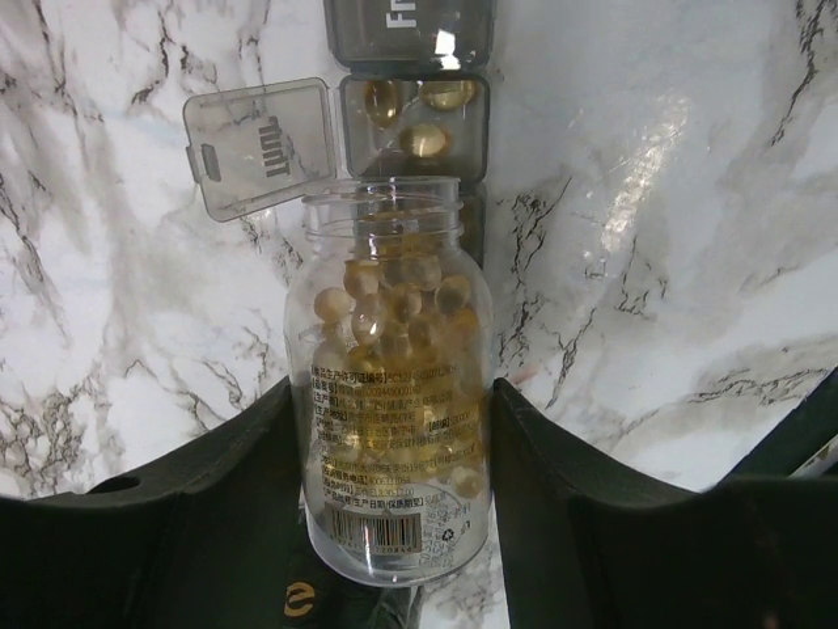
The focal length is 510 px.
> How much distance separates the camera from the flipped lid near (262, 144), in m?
The flipped lid near (262, 144) sits about 0.120 m away.
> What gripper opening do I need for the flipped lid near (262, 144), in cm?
Maybe 2.7 cm.
